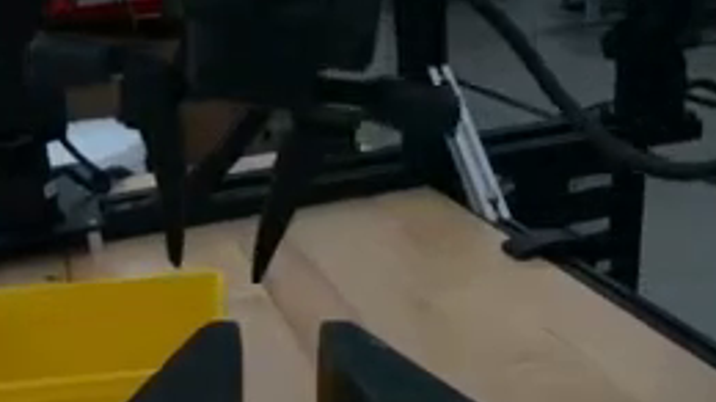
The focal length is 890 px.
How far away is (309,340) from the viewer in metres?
0.563

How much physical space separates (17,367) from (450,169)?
444 millimetres

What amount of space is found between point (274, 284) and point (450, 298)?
127mm

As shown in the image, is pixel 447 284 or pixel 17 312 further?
pixel 447 284

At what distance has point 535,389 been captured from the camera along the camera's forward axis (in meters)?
0.500

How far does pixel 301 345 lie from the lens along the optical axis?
555 millimetres

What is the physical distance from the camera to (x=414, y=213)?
0.770m

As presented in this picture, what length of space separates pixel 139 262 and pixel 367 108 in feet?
1.230

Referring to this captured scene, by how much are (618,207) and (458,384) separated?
428 mm

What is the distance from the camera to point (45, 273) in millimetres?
683

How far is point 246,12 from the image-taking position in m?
0.332

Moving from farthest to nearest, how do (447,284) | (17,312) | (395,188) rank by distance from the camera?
(395,188)
(447,284)
(17,312)

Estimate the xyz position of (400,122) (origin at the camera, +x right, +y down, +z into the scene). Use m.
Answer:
(0.016, -0.033, 0.383)

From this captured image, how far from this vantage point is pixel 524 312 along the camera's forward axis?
0.587 metres

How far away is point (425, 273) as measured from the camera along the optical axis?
649 mm

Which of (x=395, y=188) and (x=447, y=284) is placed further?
(x=395, y=188)

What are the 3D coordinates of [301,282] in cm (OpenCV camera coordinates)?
(-4.3, 5.9, 64.8)

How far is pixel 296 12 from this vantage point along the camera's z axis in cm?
33.0

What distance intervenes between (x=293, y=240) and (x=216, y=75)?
38.9cm

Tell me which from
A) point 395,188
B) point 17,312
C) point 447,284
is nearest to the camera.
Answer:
point 17,312

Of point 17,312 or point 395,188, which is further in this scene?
point 395,188

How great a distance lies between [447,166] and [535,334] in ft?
0.917

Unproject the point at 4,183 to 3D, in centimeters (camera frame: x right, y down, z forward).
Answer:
(-29.4, -1.5, 70.6)
